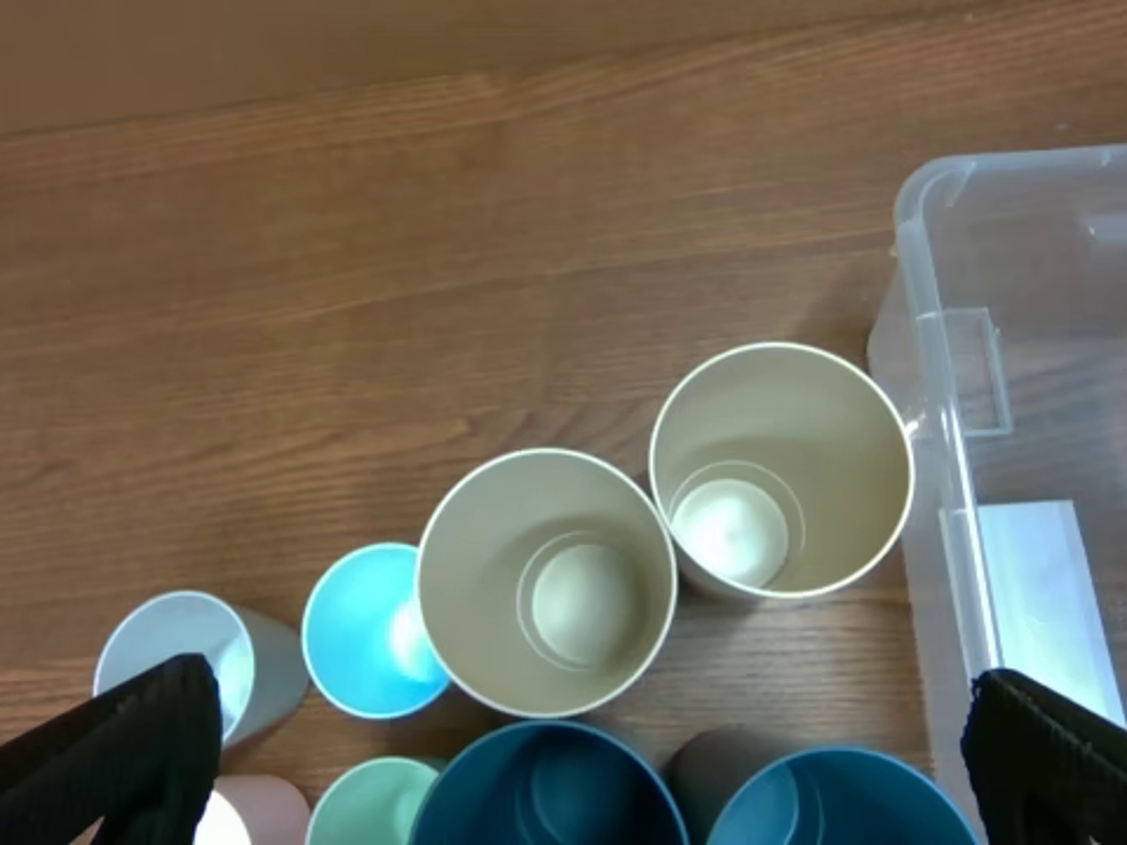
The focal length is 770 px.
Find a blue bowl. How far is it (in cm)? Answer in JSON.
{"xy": [379, 677], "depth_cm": 36.9}
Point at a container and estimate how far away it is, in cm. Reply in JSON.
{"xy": [1104, 266], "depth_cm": 37.9}
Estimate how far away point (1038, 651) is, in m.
0.390
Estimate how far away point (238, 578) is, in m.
0.442
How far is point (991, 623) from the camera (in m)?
0.278
